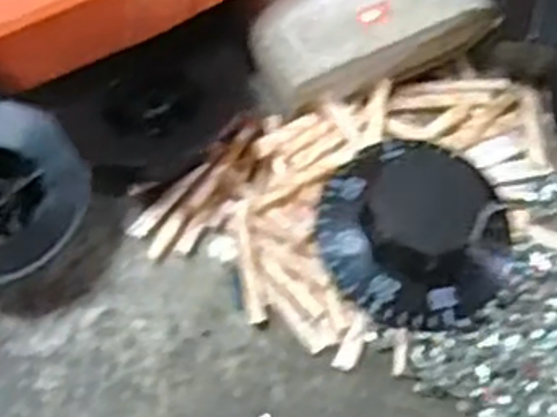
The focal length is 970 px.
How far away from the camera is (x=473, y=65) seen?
10.96 inches

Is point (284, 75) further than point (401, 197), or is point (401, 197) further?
point (284, 75)

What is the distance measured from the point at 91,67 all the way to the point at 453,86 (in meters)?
0.101

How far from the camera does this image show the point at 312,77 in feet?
0.825

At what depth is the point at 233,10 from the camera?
0.851 ft

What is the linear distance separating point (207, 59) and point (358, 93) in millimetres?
43

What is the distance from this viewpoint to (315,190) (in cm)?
25.5

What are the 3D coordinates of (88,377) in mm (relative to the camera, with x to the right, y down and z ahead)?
(-47, 41, 244)

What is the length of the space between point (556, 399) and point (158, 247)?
104 mm

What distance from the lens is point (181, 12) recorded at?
0.246 m

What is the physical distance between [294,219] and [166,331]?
0.141 feet

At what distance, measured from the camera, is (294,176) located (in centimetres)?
25.6

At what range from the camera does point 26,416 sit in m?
0.240

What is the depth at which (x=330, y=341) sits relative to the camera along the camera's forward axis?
0.248 m

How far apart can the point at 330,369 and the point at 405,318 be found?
0.073 ft

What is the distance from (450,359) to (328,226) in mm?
43

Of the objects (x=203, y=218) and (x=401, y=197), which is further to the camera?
(x=203, y=218)

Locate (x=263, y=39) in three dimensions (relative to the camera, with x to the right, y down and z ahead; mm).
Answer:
(-4, -45, 259)

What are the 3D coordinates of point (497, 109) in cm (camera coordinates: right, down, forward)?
(6.0, -2.8, 27.0)

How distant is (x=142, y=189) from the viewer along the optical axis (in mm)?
261

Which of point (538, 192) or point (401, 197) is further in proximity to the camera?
point (538, 192)
